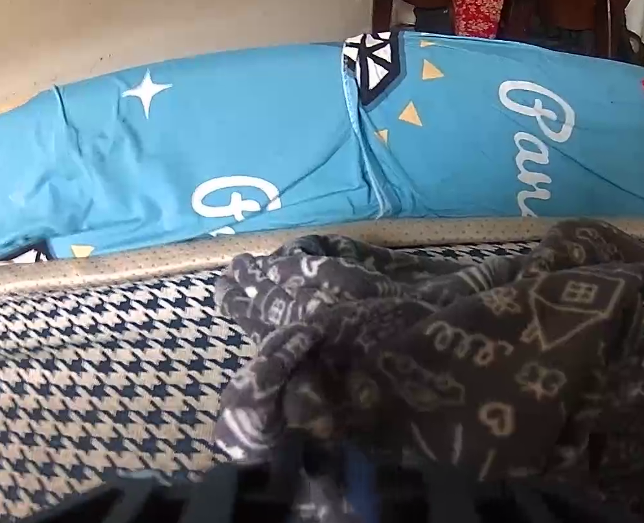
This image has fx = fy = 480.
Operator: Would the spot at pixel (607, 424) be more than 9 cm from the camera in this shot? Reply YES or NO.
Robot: YES.
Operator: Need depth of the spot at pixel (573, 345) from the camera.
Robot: 16.4 cm.
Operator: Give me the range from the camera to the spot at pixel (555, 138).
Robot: 41.3 cm.
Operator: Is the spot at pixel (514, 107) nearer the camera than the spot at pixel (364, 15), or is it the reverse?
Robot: The spot at pixel (514, 107).
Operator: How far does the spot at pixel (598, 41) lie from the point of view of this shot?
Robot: 95.6 cm.
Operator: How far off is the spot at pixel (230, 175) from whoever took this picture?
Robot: 41.5 cm.
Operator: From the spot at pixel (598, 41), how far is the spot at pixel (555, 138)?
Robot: 83.1 cm.
